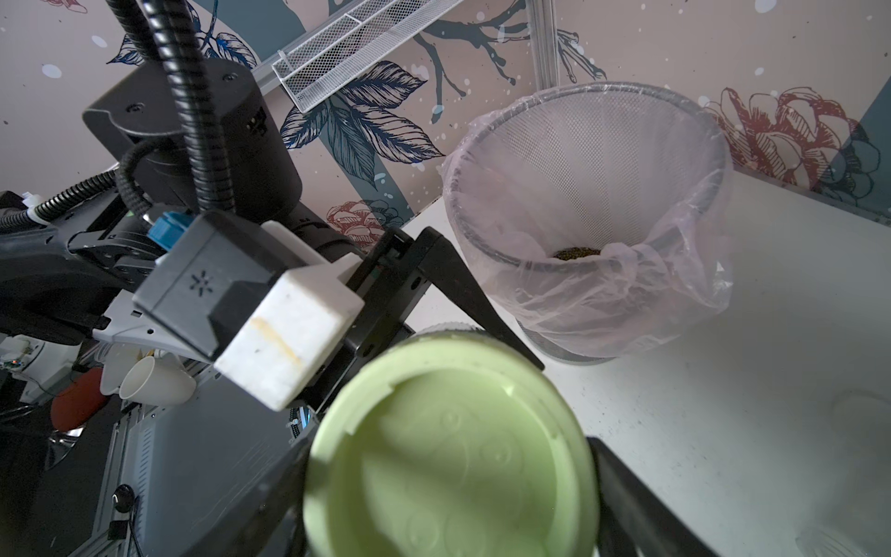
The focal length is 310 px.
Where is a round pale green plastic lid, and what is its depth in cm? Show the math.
Location: (453, 465)
Endpoints: (313, 444), (587, 444)
Size in the image = 587 - 313 = 274 px
Real size: about 7.3 cm
Distance = focal length * real size / size in the image = 310 * 7.3 / 274 = 8.3 cm
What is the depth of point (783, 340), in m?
0.386
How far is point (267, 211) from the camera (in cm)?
16.5
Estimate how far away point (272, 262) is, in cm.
8.2
